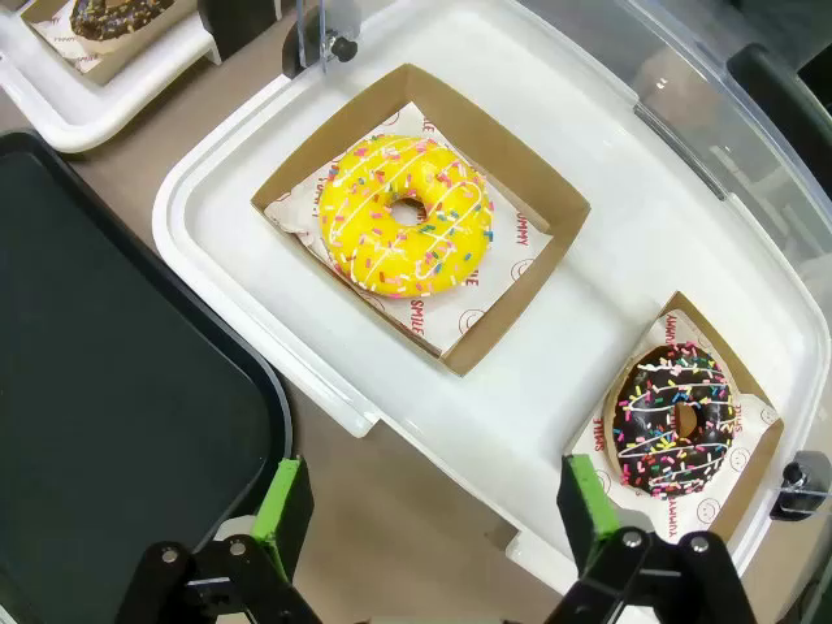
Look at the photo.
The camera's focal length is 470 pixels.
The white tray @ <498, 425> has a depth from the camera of 25 centimeters.
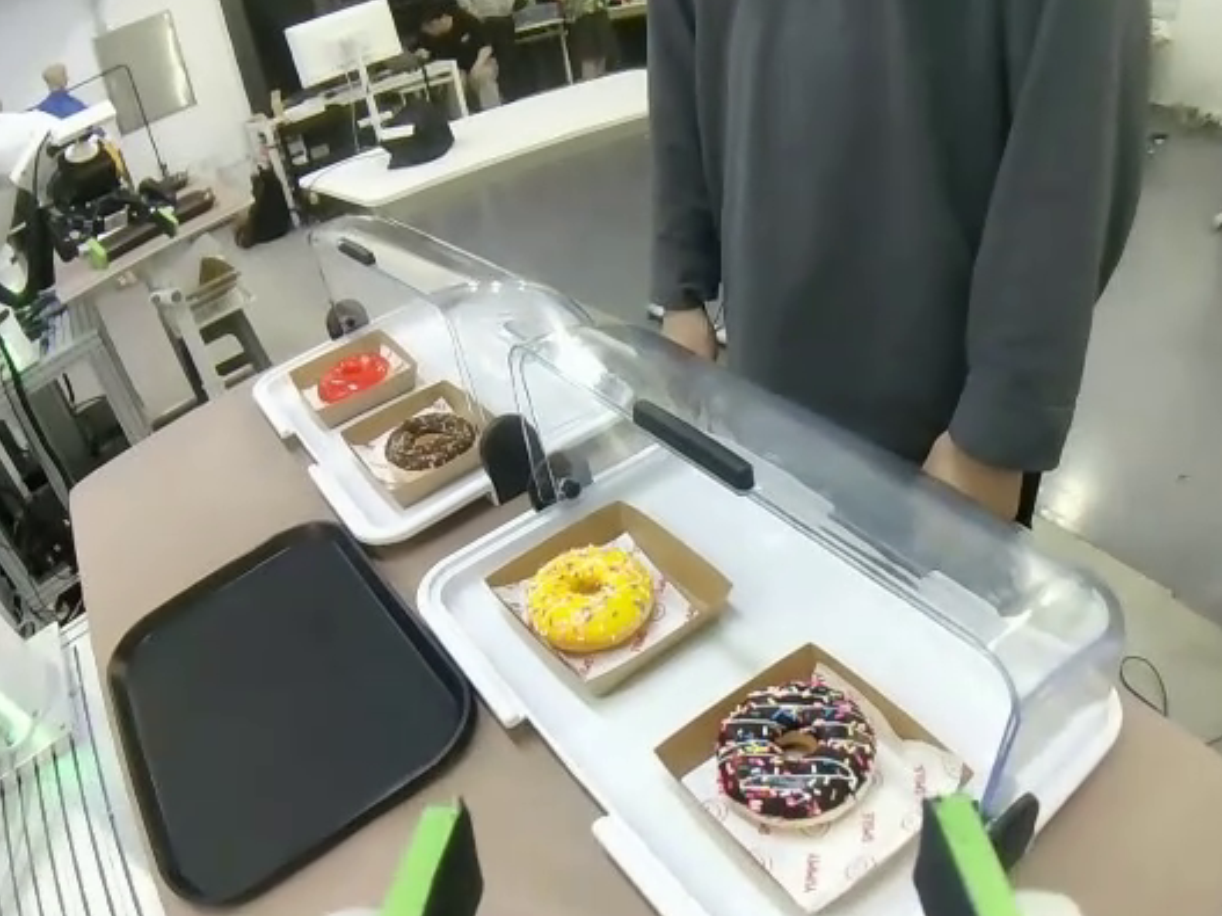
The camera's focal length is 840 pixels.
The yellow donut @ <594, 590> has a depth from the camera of 61 centimeters.
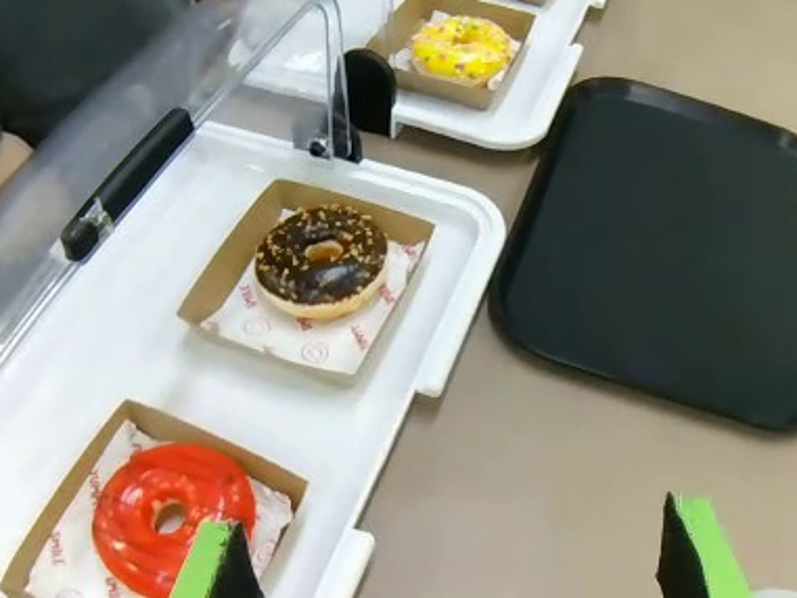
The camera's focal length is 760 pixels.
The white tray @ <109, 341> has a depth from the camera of 50 centimeters.
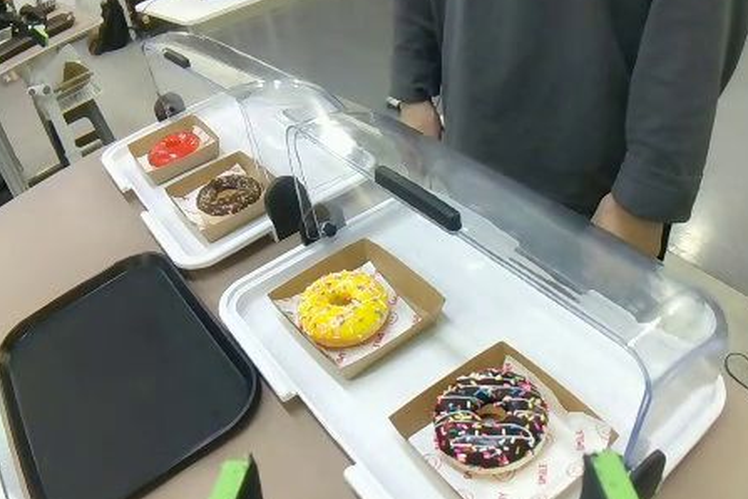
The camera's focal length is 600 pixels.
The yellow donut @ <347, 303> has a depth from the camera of 60 centimeters.
